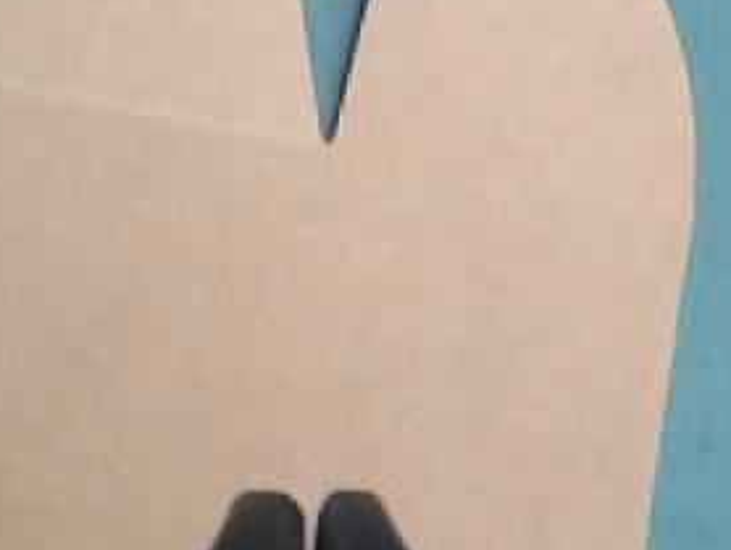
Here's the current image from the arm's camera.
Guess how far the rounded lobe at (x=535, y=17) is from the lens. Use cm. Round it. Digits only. 35
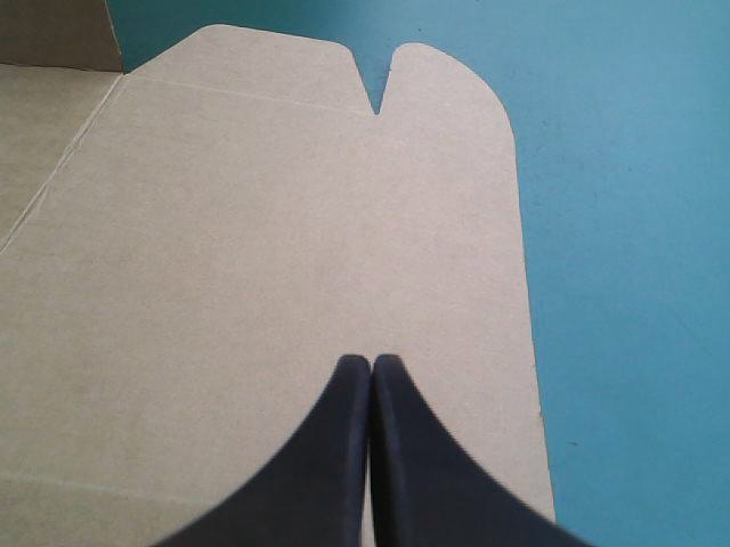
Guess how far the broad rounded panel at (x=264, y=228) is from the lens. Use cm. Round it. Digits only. 33
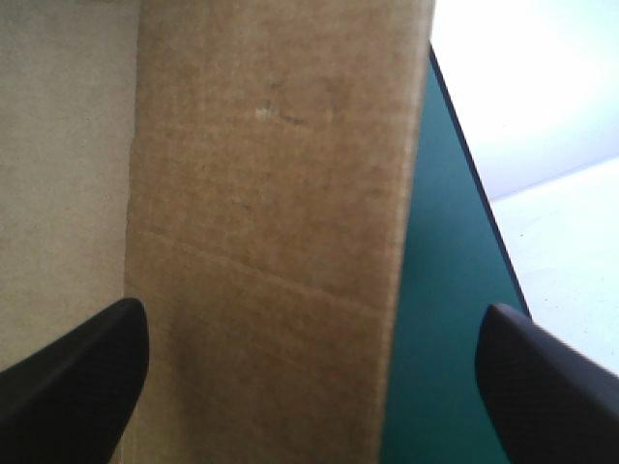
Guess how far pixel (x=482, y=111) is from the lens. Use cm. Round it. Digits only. 22
